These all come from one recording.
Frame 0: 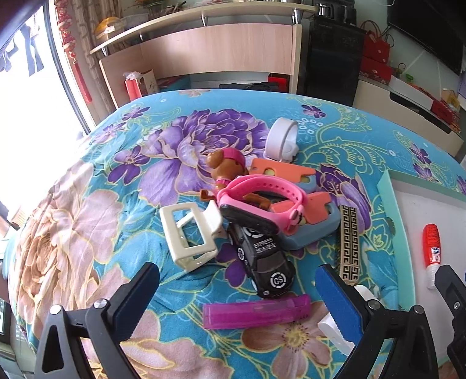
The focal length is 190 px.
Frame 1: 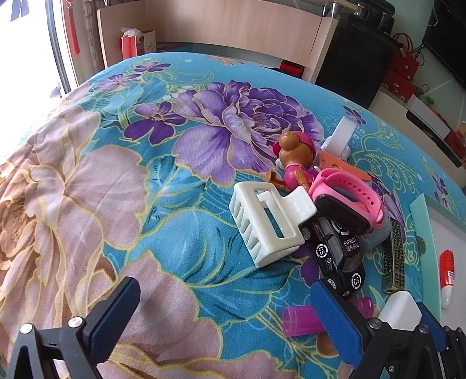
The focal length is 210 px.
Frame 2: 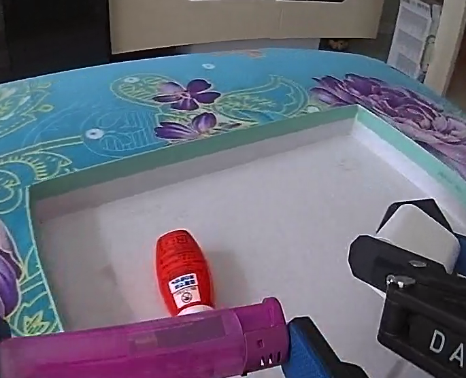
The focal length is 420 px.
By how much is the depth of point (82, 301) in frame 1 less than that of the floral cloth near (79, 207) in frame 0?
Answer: 10.0cm
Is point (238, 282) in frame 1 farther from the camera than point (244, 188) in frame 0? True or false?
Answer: False
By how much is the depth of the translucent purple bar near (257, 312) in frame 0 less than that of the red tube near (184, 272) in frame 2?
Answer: 9.7cm
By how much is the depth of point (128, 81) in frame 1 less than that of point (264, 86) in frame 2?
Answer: 17.0cm
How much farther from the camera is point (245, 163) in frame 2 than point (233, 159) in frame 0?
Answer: 14.3cm
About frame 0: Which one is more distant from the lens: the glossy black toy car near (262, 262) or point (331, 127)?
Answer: Point (331, 127)
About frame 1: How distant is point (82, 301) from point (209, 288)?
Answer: 9.1cm
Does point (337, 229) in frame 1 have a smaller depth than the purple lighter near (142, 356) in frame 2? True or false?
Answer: False
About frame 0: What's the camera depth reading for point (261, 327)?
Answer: 10.9cm
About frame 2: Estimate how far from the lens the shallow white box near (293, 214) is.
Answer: 28.6cm
